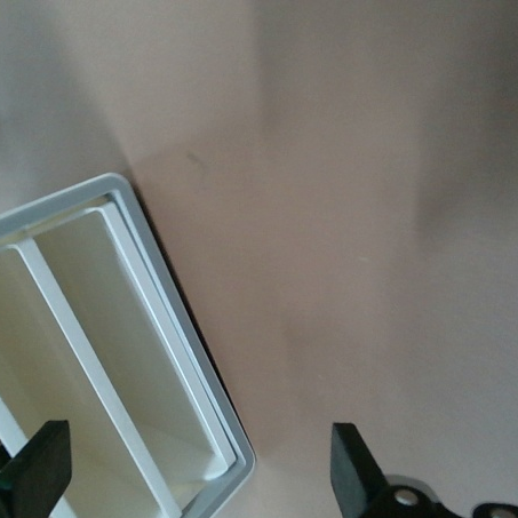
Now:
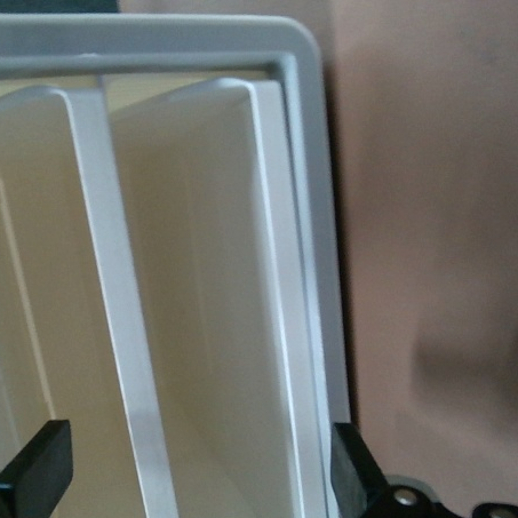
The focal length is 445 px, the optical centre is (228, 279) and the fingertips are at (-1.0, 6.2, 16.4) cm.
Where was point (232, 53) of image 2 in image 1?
[85, 199]
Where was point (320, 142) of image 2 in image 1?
[144, 225]
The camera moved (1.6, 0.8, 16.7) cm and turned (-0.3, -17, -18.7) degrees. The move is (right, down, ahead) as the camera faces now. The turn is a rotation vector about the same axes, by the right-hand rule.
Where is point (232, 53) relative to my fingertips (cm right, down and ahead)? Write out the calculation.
In image 1: (85, 199)
Lens distortion: small
Corrected for the turn = (85, 199) rotated by (0.3, 17, 18.7) degrees = (251, 181)
Disparity in y = 181 - 53 = 128 px
Pixels from centre = 181 - 279 = -98 px
Depth = (focal length * move down - pixels from centre * move ahead) / disparity = (445 * 0.8 - (-98) * 16.7) / 128 = (356 - (-1636.6)) / 128 = 1992.6 / 128 = 15.6 cm
Right of the camera = (x - centre x) * depth / focal length = (232 - 228) * 15.6 / 445 = 0.1 cm
Down from the camera = (y - centre y) * depth / focal length = (53 - 279) * 15.6 / 445 = -7.9 cm
From the fingertips = (right, down, depth) - fingertips = (0.1, -7.9, 15.6) - (-1.0, 6.2, 16.4) = (1.1, -14.1, -0.8) cm
Between the fingers? no
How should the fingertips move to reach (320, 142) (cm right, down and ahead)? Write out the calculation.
In image 1: (144, 225)
Lens distortion: small
Corrected for the turn = (144, 225) rotated by (0.3, 17, 18.7) degrees = (297, 220)
Disparity in y = 220 - 142 = 78 px
Pixels from centre = 220 - 279 = -59 px
Depth = (focal length * move down - pixels from centre * move ahead) / disparity = (445 * 0.8 - (-59) * 16.7) / 78 = (356 - (-985.3)) / 78 = 1341.3 / 78 = 17.2 cm
Right of the camera = (x - centre x) * depth / focal length = (320 - 228) * 17.2 / 445 = 3.6 cm
Down from the camera = (y - centre y) * depth / focal length = (142 - 279) * 17.2 / 445 = -5.3 cm
From the fingertips = (right, down, depth) - fingertips = (3.6, -5.3, 17.2) - (-1.0, 6.2, 16.4) = (4.6, -11.5, 0.8) cm
Between the fingers? no
